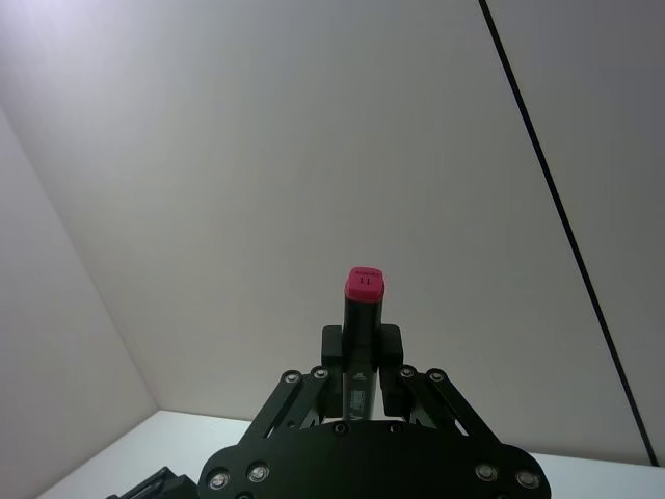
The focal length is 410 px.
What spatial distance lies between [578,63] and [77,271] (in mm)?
972

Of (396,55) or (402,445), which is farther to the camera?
(396,55)

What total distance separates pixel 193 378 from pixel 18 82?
65.7cm

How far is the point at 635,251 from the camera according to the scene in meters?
0.285

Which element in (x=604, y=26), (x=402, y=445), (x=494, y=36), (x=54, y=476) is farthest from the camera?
(x=54, y=476)

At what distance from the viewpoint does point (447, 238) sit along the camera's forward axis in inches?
14.49

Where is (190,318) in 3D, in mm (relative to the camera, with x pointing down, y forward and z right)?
(121, 713, -251)

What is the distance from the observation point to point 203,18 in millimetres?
443

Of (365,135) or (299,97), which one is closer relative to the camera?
(365,135)

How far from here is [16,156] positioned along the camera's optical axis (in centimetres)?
83.8

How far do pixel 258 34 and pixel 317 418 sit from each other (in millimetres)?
389

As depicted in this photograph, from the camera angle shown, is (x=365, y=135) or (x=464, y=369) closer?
(x=365, y=135)

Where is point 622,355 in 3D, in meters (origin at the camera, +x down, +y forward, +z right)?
(0.082, 0.316, 0.225)

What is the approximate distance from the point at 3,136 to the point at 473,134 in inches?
37.13

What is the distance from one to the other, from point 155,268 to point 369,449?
0.694 meters

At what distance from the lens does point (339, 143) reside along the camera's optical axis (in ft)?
1.308

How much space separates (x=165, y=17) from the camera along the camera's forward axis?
1.559 feet

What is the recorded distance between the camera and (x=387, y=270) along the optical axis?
42.2 centimetres

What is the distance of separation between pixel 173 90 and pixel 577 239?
48.3 centimetres

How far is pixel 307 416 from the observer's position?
0.135 meters

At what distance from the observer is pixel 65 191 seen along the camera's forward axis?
2.716ft

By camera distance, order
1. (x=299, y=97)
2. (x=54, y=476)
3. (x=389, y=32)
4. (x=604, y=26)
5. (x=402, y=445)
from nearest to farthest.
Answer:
(x=402, y=445) → (x=604, y=26) → (x=389, y=32) → (x=299, y=97) → (x=54, y=476)

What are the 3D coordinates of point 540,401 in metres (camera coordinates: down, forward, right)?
(0.140, 0.373, 0.190)
